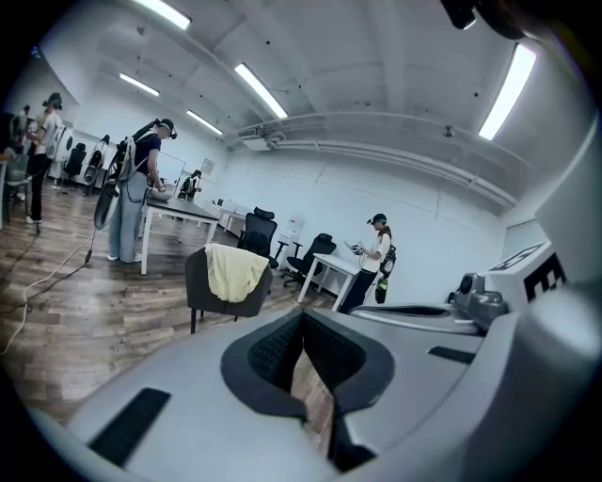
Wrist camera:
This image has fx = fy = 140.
**Question:** Taking depth into account, what's the distance between the garment at (235, 272) and the chair at (203, 286)? A rough figure will do.
**Answer:** 0.2 m.

**Question:** Now find how far the spot at (308, 138) is from the spot at (271, 126). A rough figure will do.
**Answer:** 1.1 m.

**Question:** Is the distance from the camera to the spot at (375, 251) smaller than the distance from the camera to the garment at (235, 272)? Reply YES or NO.
**Answer:** NO.

**Question:** Distance of the spot at (271, 126) from the lens? A rough figure will do.
**Answer:** 3.1 m.

**Question:** Estimate depth: the spot at (173, 203). A rough figure will do.
**Answer:** 1.3 m.

